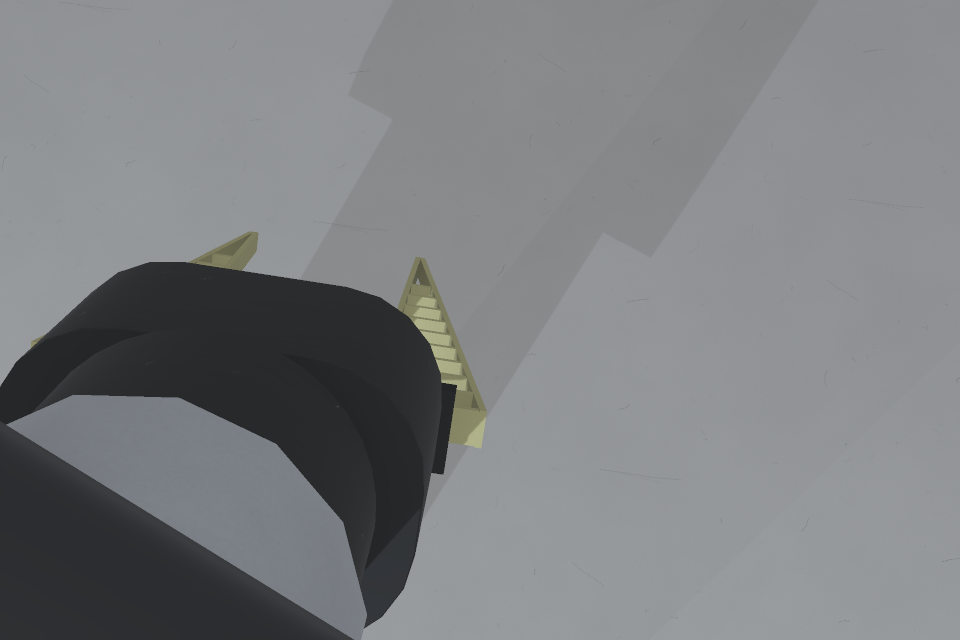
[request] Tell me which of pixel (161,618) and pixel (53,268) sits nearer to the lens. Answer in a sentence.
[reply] Pixel (161,618) is in front.
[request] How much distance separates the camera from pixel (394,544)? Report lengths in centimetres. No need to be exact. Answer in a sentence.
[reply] The depth is 28 centimeters.
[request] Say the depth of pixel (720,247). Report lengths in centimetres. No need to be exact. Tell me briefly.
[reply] Looks like 64 centimeters.
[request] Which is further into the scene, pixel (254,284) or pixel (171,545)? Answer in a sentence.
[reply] Pixel (254,284) is farther.
